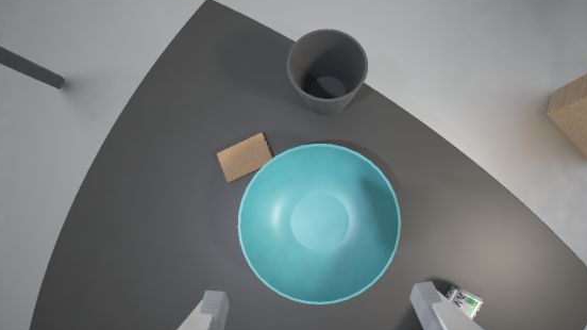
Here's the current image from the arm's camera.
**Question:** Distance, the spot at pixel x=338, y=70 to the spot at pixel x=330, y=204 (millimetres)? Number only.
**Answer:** 174

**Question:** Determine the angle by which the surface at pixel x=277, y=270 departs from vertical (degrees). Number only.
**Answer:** 35

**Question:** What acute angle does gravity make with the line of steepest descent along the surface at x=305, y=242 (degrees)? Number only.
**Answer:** 89

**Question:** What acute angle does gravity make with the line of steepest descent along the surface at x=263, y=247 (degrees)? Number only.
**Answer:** 39

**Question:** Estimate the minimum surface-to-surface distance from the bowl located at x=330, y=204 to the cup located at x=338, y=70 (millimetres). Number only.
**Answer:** 40

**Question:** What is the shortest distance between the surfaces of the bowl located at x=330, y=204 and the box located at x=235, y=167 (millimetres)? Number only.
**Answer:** 24

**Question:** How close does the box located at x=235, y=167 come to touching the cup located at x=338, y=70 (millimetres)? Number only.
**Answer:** 70

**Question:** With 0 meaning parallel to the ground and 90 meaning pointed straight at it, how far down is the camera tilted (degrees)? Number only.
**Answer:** 82

